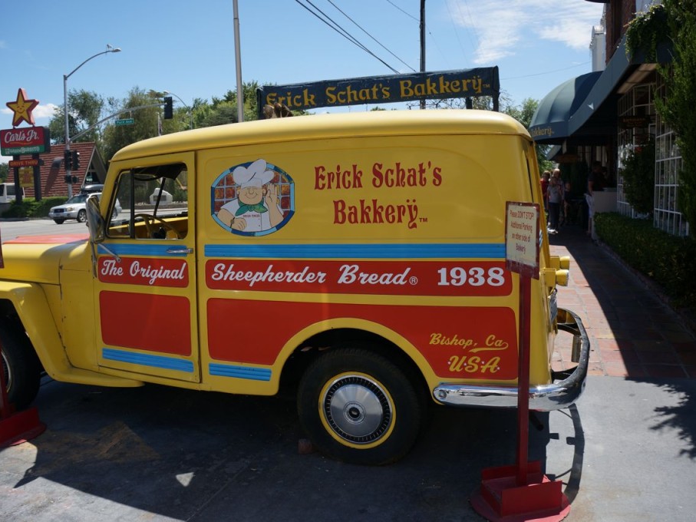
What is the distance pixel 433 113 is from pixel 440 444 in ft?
7.23

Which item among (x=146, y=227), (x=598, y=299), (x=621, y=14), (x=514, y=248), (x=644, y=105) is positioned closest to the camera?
(x=514, y=248)

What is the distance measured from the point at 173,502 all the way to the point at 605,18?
1800 centimetres

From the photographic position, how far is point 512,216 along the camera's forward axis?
3386mm

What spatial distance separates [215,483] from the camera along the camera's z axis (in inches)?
154

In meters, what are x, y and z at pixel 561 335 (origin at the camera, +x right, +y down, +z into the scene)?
(2.35, 0.82, 7.12)

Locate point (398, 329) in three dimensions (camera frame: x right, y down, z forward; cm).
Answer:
(30, 41, 382)

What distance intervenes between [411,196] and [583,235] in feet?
45.9

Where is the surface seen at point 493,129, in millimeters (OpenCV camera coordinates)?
(815, -740, 3626)

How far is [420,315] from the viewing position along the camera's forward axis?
3779 mm

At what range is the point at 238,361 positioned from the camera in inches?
166

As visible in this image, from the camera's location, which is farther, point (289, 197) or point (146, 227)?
point (146, 227)

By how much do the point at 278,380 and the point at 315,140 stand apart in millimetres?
1548

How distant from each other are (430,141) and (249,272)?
4.63ft

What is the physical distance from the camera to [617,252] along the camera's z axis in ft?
38.3

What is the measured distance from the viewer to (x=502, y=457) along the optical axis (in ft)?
13.7

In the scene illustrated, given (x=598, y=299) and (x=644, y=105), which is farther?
(x=644, y=105)

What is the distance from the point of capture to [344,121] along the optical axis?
3.90 m

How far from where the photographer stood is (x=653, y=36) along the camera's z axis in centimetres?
763

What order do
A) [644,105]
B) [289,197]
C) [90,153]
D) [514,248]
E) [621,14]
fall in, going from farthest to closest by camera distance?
[90,153], [621,14], [644,105], [289,197], [514,248]

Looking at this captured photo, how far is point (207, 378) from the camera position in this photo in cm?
434

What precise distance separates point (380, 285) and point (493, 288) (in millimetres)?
652

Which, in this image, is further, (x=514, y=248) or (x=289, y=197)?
(x=289, y=197)
